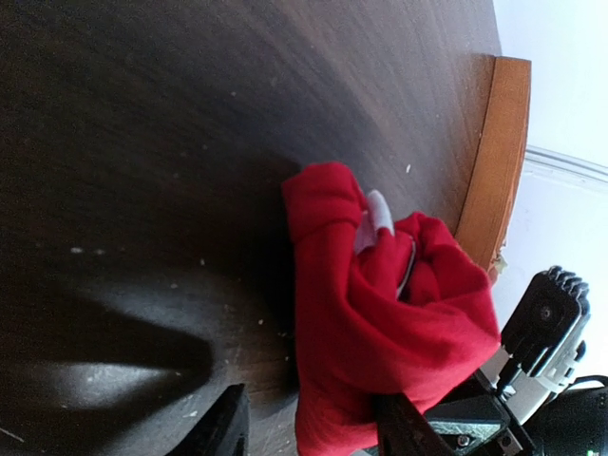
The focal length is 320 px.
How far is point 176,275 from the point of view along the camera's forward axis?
0.248 feet

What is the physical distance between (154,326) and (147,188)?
0.036 metres

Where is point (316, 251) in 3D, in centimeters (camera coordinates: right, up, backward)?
(0.1, -0.4, -8.4)

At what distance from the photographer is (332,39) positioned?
0.094m

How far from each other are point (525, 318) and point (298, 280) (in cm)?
13.2

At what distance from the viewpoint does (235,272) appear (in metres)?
0.092

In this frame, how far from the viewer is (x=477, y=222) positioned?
32.5 centimetres

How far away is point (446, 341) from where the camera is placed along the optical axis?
7.4 centimetres

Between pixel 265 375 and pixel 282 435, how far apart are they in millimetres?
59

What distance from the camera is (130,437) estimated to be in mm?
73

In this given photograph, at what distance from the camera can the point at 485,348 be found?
0.075 m

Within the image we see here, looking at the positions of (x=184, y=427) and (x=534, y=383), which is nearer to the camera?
(x=184, y=427)

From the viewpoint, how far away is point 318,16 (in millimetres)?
86

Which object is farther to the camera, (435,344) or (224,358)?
(224,358)

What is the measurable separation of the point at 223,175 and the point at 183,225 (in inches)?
0.65

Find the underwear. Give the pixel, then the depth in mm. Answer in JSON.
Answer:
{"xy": [380, 313], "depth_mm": 76}

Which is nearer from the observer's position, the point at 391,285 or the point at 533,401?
the point at 391,285

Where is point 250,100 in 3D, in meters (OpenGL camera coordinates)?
(-0.016, 0.036, -0.078)
